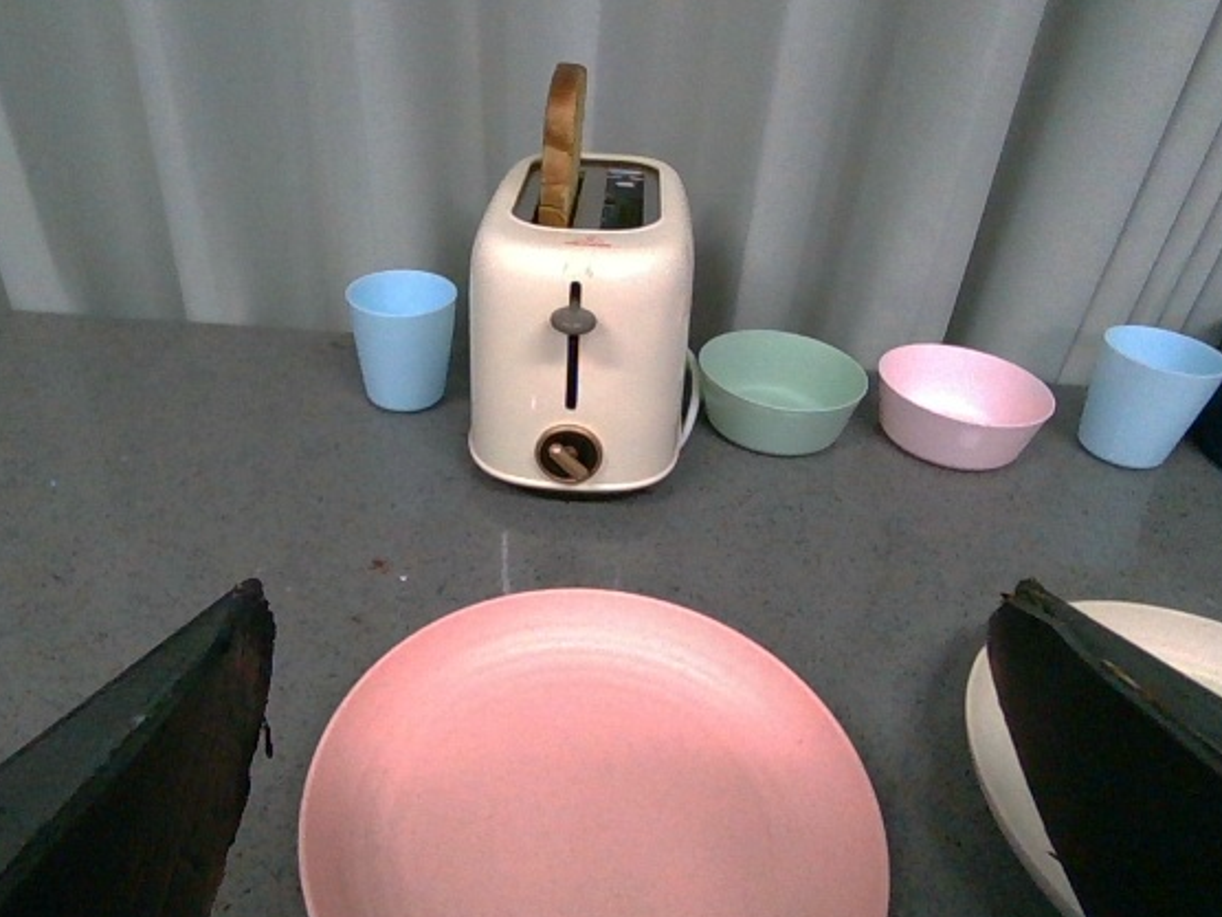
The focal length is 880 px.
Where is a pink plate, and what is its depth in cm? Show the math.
Location: (583, 766)
Opposite edges: (310, 766), (862, 766)
Span in the image = 862 - 310 = 552 px
True span ≈ 23.0 cm
Distance = focal length · true span / span in the image = 880 · 23.0 / 552 = 36.7 cm
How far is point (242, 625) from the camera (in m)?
0.090
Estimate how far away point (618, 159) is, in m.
0.631
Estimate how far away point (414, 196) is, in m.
0.685
